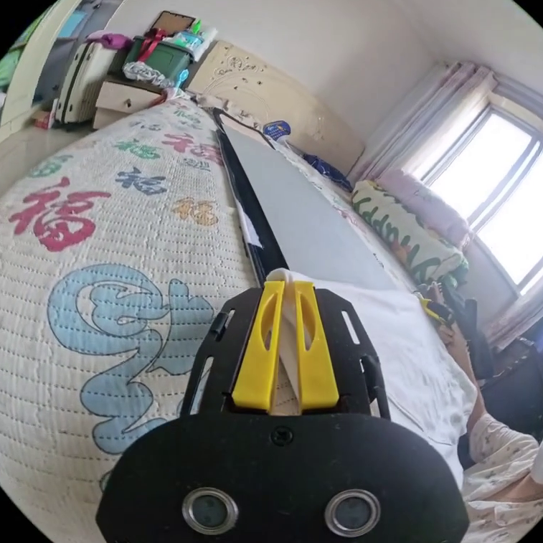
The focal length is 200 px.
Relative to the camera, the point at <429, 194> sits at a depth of 1.199 metres.
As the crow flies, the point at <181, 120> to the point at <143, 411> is 1.081 metres.
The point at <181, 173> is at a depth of 0.375 metres.
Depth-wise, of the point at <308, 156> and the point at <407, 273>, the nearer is the point at <407, 273>.
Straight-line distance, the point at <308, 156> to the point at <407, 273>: 1.745 metres.
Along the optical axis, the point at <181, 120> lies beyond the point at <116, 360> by 0.618 metres.
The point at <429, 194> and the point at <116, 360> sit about 1.853 metres from each other.
